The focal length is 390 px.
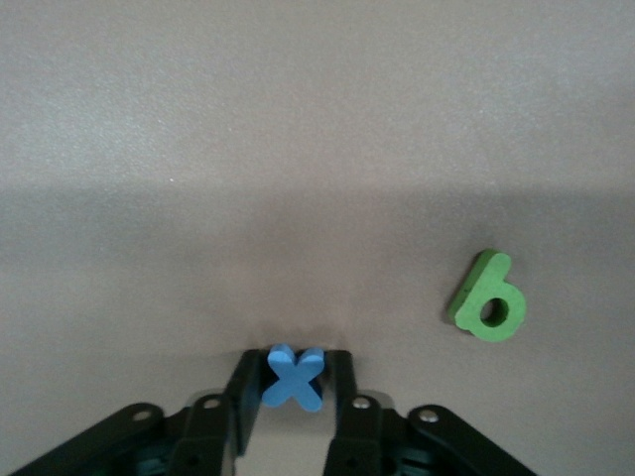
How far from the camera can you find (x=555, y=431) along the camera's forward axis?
6.29 inches

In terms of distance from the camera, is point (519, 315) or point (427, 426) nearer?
point (427, 426)

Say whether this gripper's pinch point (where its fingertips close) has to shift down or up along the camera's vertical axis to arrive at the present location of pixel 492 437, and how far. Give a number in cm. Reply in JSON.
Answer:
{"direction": "down", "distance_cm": 2.0}

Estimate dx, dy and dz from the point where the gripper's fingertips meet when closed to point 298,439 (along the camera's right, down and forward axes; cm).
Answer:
(0.1, 2.1, -0.3)

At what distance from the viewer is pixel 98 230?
0.147 metres

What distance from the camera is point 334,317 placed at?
152mm

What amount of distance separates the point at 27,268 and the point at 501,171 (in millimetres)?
186

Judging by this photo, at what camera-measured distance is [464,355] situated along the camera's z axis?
15.4 centimetres

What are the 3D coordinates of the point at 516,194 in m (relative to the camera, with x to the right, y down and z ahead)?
(0.074, -0.018, 0.144)

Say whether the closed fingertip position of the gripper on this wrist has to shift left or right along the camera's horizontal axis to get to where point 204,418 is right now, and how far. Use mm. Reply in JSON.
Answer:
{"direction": "left", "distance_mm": 22}

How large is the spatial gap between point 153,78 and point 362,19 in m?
0.078

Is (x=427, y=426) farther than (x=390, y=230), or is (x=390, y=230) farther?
(x=390, y=230)

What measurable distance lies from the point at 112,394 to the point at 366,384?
0.105 meters

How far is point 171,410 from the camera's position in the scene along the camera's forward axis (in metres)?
0.159

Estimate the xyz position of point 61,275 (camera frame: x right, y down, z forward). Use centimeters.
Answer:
(-10.2, 1.3, 15.0)

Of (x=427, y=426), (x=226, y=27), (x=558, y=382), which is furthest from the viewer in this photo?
(x=558, y=382)

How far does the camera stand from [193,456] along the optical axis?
0.087 m

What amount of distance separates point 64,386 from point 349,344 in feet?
0.390

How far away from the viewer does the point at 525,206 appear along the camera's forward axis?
144 millimetres

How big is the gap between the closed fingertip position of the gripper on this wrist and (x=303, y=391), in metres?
0.017

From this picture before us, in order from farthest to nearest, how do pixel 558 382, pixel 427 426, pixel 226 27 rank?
pixel 558 382 → pixel 226 27 → pixel 427 426

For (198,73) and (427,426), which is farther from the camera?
(198,73)

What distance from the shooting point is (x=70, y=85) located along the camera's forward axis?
0.454ft

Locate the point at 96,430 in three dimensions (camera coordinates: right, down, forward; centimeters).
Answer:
(-6.0, 5.0, 10.2)

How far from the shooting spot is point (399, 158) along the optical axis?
0.142 metres

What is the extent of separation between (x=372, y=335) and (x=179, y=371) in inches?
3.15

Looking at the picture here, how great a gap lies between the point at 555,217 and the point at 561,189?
0.011 m
